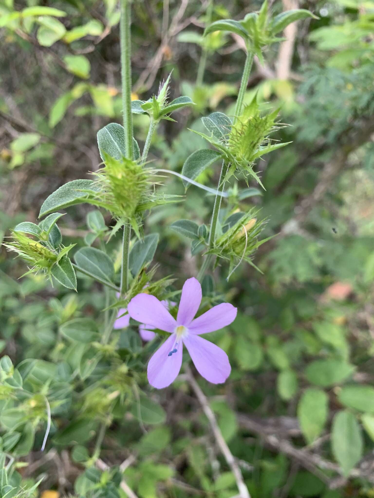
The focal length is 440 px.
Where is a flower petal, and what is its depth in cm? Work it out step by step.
Pixel: (165, 363)
Edge pixels: (155, 387), (176, 335)
Size in pixels = √((176 − 155)² + (387 − 335)²) = 56 px
True size ≈ 2.0 cm
Distance from the camera = focal length × true size ÷ size in pixels = 440 × 2.0 ÷ 56 = 15.7 cm
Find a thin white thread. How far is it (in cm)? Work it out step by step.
Pixel: (195, 183)
Edge pixels: (156, 169), (227, 196)
Size in pixels = √((227 − 156)² + (196 − 169)²) = 76 px
True size ≈ 2.5 cm
Distance from the camera = focal length × true size ÷ size in pixels = 440 × 2.5 ÷ 76 = 14.5 cm
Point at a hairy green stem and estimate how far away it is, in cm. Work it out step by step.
Pixel: (225, 164)
Edge pixels: (201, 278), (249, 53)
Size in pixels = √((249 − 201)² + (278 − 53)²) = 230 px
True size ≈ 8.2 cm
Distance from the camera = focal length × true size ÷ size in pixels = 440 × 8.2 ÷ 230 = 15.7 cm
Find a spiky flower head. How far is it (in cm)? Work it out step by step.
Pixel: (252, 138)
Edge pixels: (241, 172), (256, 95)
Size in pixels = √((256 − 241)² + (172 − 95)²) = 78 px
True size ≈ 2.6 cm
Distance from the camera = focal length × true size ÷ size in pixels = 440 × 2.6 ÷ 78 = 14.7 cm
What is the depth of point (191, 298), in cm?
15.7
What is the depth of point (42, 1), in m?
0.326
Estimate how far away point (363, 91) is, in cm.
27.0
